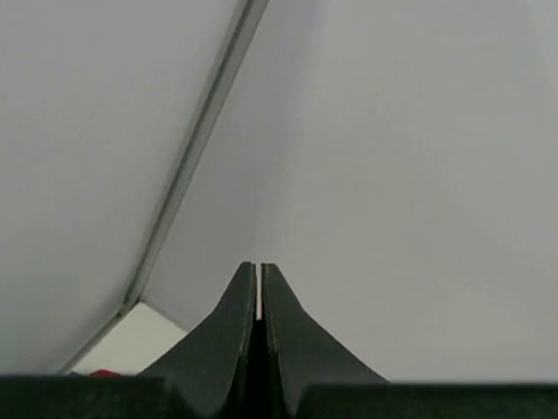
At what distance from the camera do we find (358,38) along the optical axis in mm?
722

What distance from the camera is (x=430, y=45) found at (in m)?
0.698

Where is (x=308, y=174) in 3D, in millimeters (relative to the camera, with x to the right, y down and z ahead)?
(42, -49, 821)

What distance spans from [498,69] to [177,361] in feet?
2.236

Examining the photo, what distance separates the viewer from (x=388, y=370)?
0.912m

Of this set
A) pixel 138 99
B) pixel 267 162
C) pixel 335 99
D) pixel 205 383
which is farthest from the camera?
pixel 267 162

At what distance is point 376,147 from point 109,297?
487 mm

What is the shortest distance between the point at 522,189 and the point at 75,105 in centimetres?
53.3

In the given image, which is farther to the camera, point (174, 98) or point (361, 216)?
point (361, 216)

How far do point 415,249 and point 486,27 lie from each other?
30.3 centimetres

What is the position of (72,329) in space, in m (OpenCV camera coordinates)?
(-0.305, 0.178, 0.862)

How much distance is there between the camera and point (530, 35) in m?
0.659

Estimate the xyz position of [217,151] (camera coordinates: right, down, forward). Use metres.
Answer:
(-0.089, -0.084, 0.855)

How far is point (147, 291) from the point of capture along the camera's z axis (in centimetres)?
101.5

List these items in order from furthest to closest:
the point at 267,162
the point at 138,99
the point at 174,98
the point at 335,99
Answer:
the point at 267,162 → the point at 335,99 → the point at 174,98 → the point at 138,99

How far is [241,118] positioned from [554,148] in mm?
402

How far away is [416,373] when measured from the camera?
0.896 m

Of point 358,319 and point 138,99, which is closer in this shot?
point 138,99

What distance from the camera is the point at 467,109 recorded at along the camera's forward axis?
715 millimetres

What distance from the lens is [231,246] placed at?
91.6 centimetres

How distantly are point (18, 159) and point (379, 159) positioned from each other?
46.0 cm

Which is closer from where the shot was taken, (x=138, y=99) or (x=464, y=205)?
(x=138, y=99)

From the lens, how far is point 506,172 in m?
0.730
